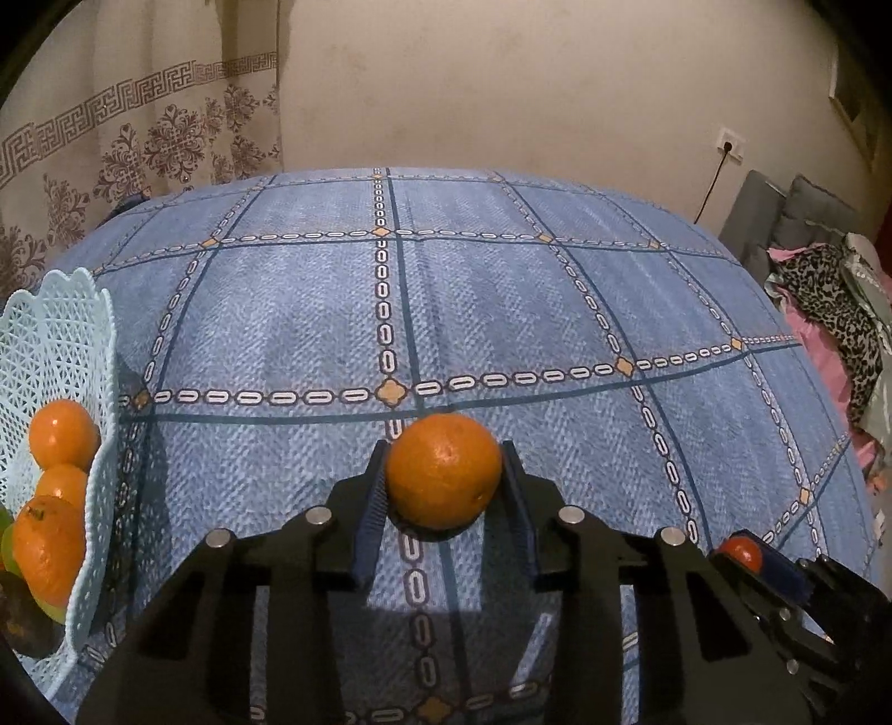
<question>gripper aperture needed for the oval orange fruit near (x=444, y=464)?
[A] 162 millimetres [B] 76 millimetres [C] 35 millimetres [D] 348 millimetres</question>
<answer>[C]</answer>
